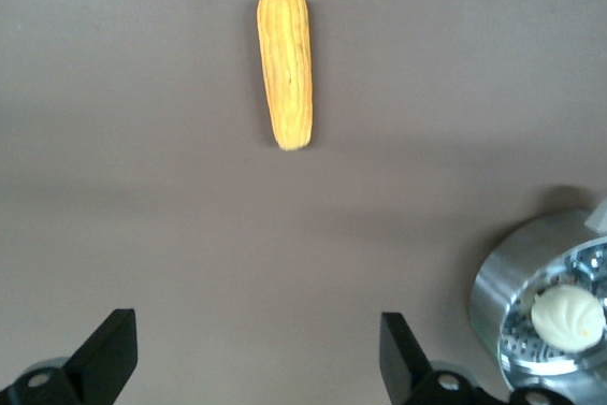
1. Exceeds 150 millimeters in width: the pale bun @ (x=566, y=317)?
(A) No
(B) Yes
A
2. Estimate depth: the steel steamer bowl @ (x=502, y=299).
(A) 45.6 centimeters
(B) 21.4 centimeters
A
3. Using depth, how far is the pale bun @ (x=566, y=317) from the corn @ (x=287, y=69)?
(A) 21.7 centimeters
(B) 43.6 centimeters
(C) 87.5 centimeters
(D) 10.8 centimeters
B
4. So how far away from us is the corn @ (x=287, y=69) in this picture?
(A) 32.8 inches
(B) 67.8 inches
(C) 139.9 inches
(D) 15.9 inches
D
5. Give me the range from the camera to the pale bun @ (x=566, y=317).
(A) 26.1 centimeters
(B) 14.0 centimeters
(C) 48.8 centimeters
C
